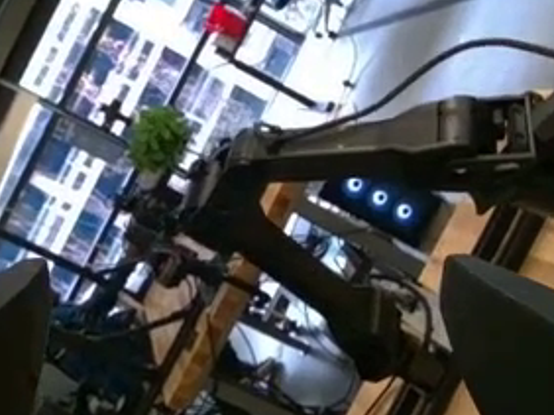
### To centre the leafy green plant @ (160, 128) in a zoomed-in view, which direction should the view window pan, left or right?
left

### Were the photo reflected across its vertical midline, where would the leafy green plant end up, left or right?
right

